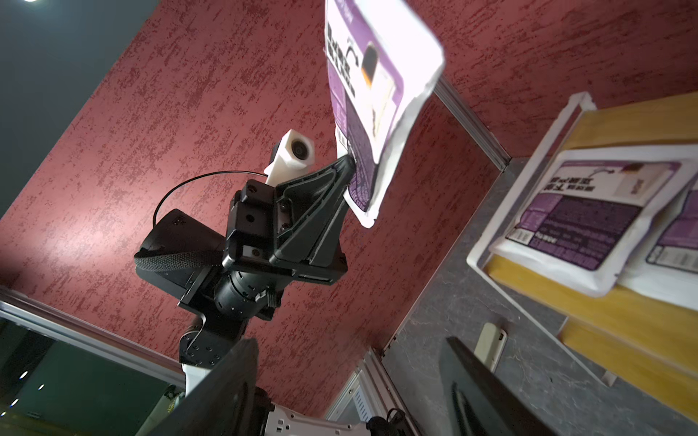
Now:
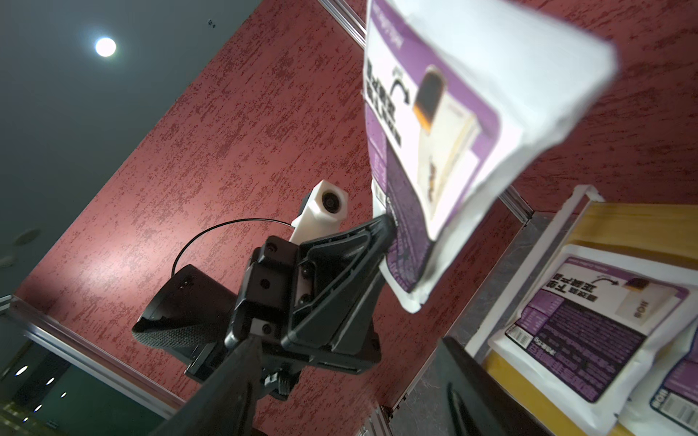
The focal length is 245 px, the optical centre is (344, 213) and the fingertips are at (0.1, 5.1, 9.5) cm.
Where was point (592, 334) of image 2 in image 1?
[591, 217]
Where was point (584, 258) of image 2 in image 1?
[579, 160]
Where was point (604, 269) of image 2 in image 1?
[600, 163]
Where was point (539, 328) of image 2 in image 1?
[539, 225]
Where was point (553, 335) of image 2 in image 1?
[554, 226]
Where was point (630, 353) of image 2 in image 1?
[628, 223]
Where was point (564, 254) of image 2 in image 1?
[559, 161]
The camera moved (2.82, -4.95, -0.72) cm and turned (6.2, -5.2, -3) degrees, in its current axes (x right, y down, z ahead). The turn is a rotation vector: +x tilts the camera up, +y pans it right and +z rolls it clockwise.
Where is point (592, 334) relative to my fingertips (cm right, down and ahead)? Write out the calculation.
Same point in image 1: (591, 217)
Lens distortion: small, but non-square pixels can throw off triangulation
Estimated depth ≈ 17.9 cm
Right of the camera ≈ 18.2 cm
Down from the camera ≈ 8.3 cm
Offset = (right, down, depth) - fingertips = (18.2, 8.3, 17.9) - (0.1, 5.1, 9.5) = (18.1, 3.2, 8.4) cm
Is that point where the fingertips would close? no
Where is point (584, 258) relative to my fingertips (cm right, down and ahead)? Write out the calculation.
Same point in image 1: (579, 160)
Lens distortion: small, but non-square pixels can throw off triangulation
Estimated depth ≈ 22.3 cm
Right of the camera ≈ 21.9 cm
Down from the camera ≈ 3.9 cm
Offset = (right, down, depth) - fingertips = (21.9, 3.9, 22.3) - (0.1, 5.1, 9.5) = (21.8, -1.2, 12.8) cm
Is that point where the fingertips would close? no
